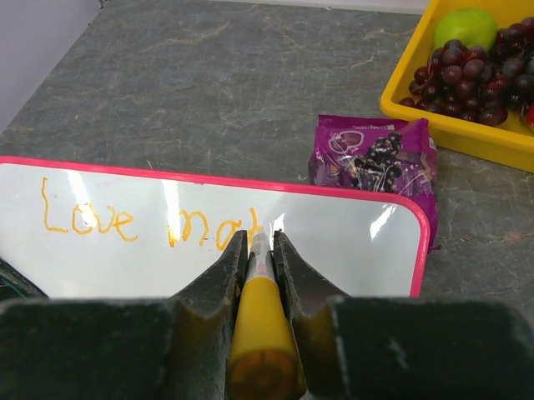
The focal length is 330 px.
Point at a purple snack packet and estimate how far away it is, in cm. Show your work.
Pixel: (377, 154)
Edge pixels: (310, 179), (432, 184)
Size in pixels = sqrt((432 - 310)**2 + (184 - 179)**2) = 122 px
True size ~ 12.5 cm
Distance from the camera = focal length * true size / size in pixels = 330 * 12.5 / 122 = 33.8 cm
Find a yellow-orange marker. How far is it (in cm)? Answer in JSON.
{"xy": [264, 370], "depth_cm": 6.4}
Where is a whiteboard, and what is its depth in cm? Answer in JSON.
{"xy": [89, 231], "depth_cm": 26.2}
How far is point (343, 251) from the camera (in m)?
0.227
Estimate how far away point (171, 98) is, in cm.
55.2
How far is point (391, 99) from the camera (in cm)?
38.9
